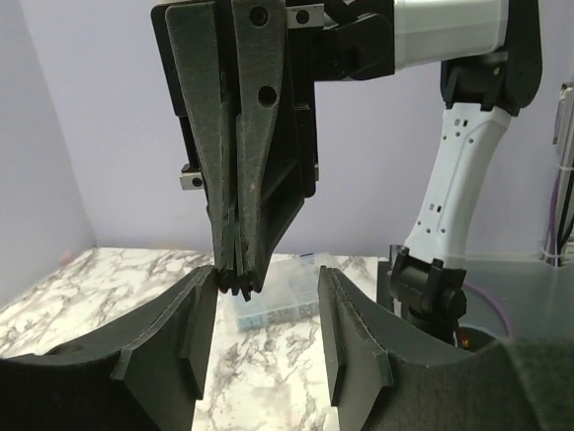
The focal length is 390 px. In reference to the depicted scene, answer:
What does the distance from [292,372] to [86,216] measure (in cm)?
71.4

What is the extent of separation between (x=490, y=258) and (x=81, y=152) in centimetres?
93.0

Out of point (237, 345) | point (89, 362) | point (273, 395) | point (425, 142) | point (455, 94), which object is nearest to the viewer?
point (89, 362)

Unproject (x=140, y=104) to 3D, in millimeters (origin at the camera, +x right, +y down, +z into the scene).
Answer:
(-314, -238, 835)

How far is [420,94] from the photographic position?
2.322 feet

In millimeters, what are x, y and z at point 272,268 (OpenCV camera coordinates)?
(-28, 100, 727)

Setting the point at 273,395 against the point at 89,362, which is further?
the point at 273,395

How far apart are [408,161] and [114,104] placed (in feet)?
2.085

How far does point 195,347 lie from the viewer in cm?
11.4

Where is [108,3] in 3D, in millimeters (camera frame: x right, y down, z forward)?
(-350, -415, 763)

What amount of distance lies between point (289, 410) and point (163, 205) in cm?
59.8

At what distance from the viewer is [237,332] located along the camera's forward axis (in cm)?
61.6

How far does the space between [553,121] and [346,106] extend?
358 millimetres

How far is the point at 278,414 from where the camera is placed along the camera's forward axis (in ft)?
1.523

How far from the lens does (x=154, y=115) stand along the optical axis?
83.7cm

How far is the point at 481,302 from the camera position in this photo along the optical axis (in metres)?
0.635

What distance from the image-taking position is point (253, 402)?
48.5 centimetres

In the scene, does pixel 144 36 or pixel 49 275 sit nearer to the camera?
pixel 144 36

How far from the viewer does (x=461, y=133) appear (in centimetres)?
43.7

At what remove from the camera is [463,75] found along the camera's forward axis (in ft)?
1.403

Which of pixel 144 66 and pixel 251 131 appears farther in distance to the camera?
pixel 144 66

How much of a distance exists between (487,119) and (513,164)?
34.8cm

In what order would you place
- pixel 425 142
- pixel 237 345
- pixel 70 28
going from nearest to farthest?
pixel 237 345, pixel 425 142, pixel 70 28
